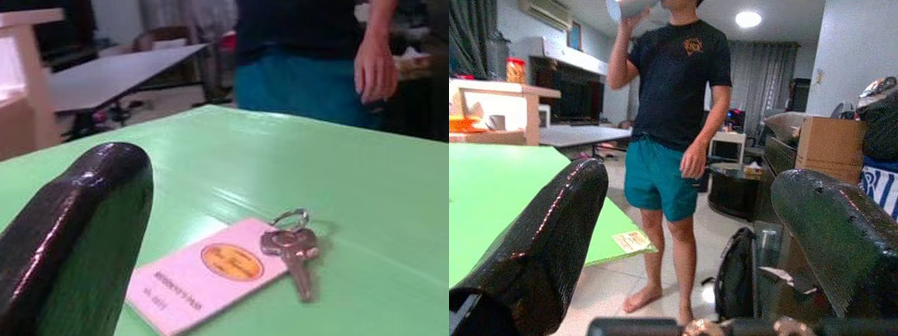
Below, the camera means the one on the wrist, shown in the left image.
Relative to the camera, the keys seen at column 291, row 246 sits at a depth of twenty-seven centimetres.
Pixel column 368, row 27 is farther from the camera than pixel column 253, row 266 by seventy-four centimetres.
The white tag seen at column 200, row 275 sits twenty-seven centimetres from the camera.
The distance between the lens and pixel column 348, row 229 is thirty centimetres.
